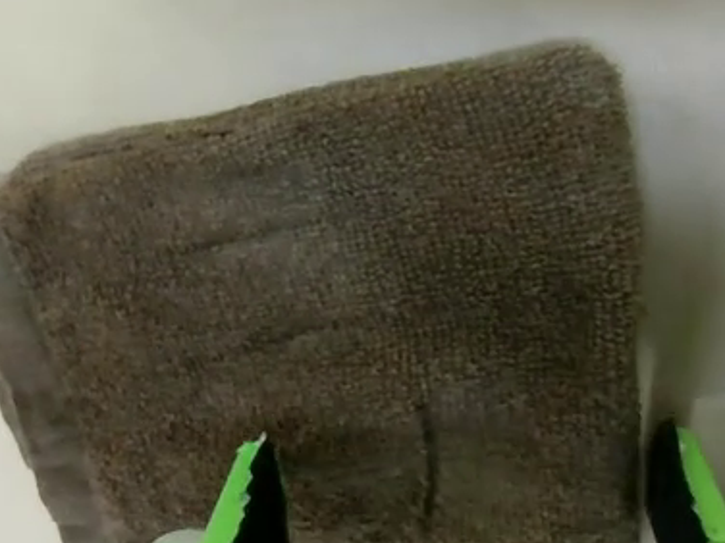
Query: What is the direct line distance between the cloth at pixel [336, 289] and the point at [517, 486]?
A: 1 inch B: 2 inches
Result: B: 2 inches
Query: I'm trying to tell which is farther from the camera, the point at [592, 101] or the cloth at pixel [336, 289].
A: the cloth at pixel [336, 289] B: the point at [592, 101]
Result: A: the cloth at pixel [336, 289]
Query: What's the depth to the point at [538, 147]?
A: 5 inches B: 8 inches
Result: A: 5 inches
